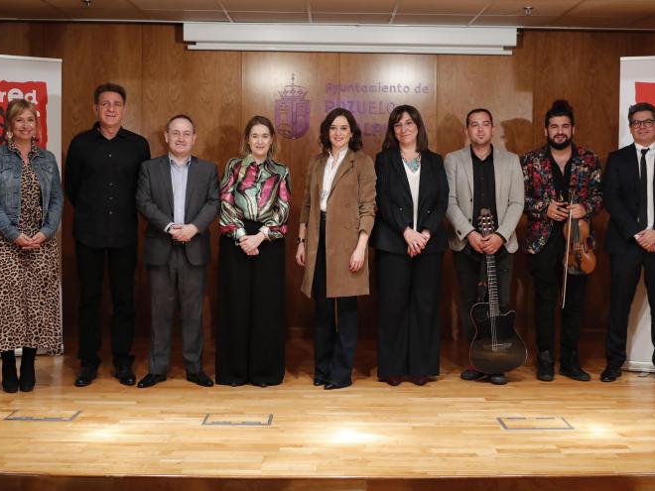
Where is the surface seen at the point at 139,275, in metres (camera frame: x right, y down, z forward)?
(-1.53, 0.24, 6.21)

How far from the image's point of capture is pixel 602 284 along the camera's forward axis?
20.4 feet

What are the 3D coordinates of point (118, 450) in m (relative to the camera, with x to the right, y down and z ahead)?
(-0.93, 0.91, 3.38)

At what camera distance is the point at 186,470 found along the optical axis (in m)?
3.14

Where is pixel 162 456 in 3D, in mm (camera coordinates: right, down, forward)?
(-718, 919, 3310)

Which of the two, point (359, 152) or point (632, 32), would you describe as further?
point (632, 32)

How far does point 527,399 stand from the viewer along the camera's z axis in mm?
4304

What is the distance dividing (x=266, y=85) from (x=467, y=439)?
139 inches

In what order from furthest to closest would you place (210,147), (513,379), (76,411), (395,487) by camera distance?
(210,147) > (513,379) > (76,411) > (395,487)

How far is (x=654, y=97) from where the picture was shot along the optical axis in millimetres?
4964

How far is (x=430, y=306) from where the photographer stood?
4.63 meters

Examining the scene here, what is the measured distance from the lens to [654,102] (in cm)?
496

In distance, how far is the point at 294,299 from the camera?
622 centimetres

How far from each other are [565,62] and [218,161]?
292 centimetres

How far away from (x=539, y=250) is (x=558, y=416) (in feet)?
3.78

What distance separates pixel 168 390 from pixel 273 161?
1488 millimetres

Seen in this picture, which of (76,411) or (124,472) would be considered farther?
(76,411)

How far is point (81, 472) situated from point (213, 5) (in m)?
3.56

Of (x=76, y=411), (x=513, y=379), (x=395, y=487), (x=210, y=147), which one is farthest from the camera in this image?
(x=210, y=147)

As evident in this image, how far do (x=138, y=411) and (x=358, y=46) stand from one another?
3.41 meters

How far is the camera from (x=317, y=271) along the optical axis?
456 cm

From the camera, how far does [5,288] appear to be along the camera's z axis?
4268 mm

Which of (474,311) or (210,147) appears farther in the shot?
(210,147)
